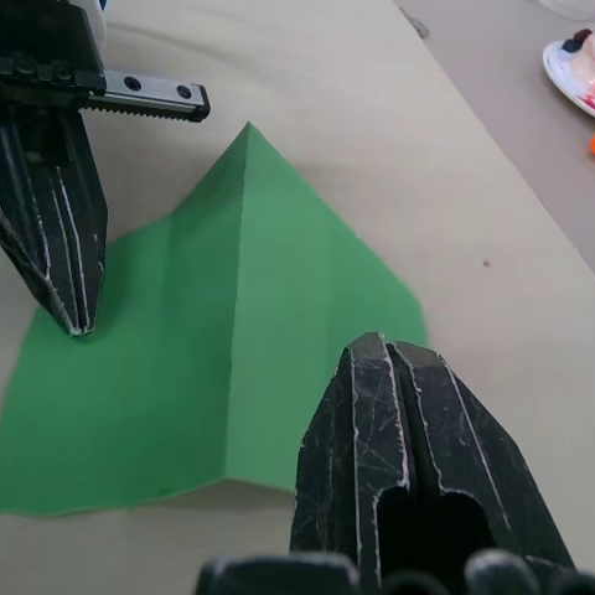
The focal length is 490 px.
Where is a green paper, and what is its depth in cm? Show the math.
Pixel: (234, 303)
Edge pixels: (44, 514), (347, 228)
Apparent span = sqrt((347 - 44)^2 + (514 - 228)^2) = 417 px
Real span ≈ 13.4 cm
Depth = focal length * real span / apparent span = 490 * 13.4 / 417 = 15.7 cm
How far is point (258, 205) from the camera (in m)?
0.175
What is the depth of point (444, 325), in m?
0.195
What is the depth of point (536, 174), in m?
0.291
